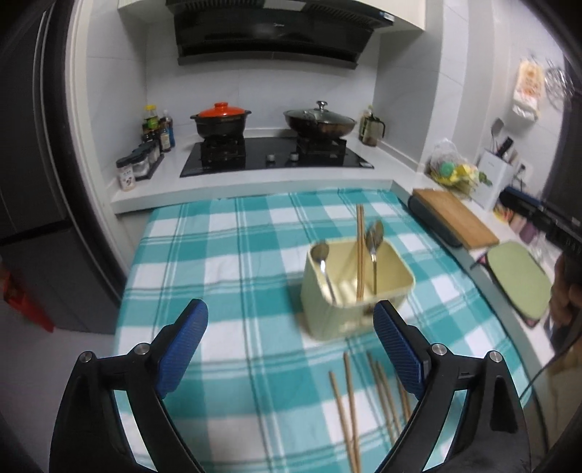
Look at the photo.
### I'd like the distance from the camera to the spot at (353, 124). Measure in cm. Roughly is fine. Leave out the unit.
83

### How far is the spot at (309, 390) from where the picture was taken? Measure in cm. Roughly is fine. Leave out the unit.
29

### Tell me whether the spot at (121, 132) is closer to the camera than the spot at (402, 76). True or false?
True

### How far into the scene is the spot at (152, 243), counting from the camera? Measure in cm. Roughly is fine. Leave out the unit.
52

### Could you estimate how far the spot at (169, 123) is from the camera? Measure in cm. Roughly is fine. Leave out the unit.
88

